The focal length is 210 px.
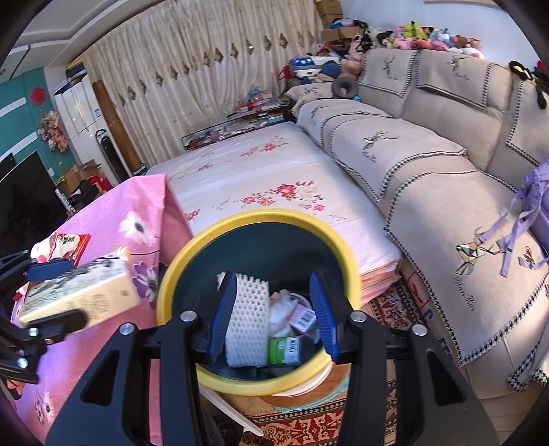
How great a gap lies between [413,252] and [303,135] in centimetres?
149.0

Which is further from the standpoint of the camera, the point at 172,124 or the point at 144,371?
the point at 172,124

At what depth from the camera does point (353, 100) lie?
1535 mm

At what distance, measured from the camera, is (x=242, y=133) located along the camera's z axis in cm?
217.0

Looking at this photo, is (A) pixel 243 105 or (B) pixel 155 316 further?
(A) pixel 243 105

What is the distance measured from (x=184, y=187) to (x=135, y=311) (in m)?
1.50

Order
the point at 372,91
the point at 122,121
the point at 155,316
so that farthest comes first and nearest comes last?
the point at 122,121 → the point at 372,91 → the point at 155,316

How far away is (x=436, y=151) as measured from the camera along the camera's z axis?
65.5cm

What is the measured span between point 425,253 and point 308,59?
78.01 inches

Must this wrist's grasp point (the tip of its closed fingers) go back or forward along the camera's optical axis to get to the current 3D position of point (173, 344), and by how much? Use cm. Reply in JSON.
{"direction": "back", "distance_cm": 7.0}

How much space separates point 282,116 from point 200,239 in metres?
2.23

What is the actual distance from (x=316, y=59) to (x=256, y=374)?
7.524ft

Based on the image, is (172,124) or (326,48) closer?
(326,48)

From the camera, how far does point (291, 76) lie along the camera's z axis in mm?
1879

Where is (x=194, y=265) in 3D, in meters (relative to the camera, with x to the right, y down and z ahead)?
(-0.111, 0.057, 0.279)

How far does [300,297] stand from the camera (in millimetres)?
354

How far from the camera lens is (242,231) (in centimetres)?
30.1

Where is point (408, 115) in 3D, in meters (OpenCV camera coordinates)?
(0.887, -0.717, 1.029)

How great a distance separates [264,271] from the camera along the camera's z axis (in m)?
0.34

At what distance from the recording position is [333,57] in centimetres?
156.2

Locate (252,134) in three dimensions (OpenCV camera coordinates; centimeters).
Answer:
(-21.3, -95.3, 207.4)

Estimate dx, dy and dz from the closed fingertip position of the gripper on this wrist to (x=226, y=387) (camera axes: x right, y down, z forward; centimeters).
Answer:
(-4.1, 10.4, 1.0)

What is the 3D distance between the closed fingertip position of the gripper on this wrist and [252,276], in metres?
0.22

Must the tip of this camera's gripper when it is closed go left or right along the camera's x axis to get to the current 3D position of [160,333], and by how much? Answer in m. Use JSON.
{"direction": "left", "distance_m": 0.045}

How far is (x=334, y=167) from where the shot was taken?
1237 millimetres

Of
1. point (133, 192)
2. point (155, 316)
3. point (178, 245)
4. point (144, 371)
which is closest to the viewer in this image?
point (144, 371)

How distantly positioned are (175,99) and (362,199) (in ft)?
8.32
